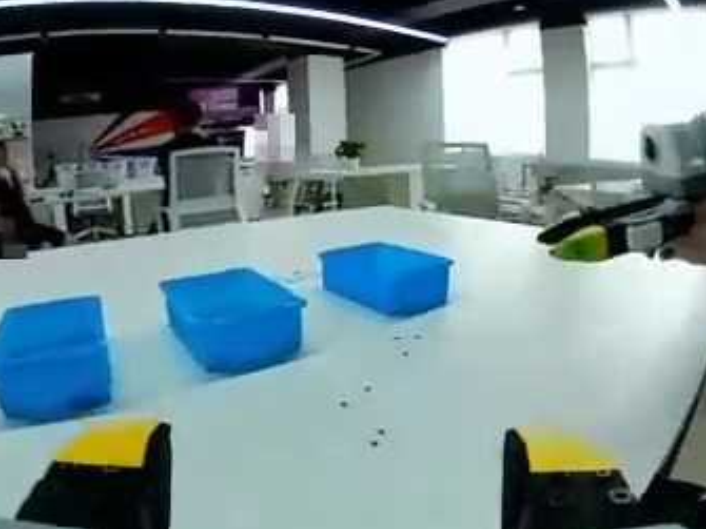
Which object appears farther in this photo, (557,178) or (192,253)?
(557,178)

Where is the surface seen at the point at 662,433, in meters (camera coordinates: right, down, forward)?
(0.237, 0.132, 0.261)

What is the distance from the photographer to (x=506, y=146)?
476.3cm

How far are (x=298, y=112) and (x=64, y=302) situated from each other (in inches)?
194.40

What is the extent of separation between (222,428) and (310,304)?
0.277 meters

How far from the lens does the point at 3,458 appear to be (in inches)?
9.03

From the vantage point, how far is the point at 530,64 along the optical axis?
4.414 meters

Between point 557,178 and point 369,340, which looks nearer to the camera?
point 369,340

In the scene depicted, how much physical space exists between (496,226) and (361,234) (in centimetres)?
34.4

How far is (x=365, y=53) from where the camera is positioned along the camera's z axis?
199.27 inches

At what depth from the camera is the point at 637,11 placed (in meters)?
3.326

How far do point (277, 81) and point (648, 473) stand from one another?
5.506 meters

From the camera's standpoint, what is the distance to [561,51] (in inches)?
163.19

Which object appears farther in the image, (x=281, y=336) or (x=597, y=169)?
(x=597, y=169)

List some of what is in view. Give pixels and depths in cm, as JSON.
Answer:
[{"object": "white tabletop", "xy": [336, 506], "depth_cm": 23.6}]

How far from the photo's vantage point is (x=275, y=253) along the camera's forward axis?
84.5 cm

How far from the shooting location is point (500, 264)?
0.731 m

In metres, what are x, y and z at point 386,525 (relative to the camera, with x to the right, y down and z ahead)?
(0.021, 0.148, 0.221)
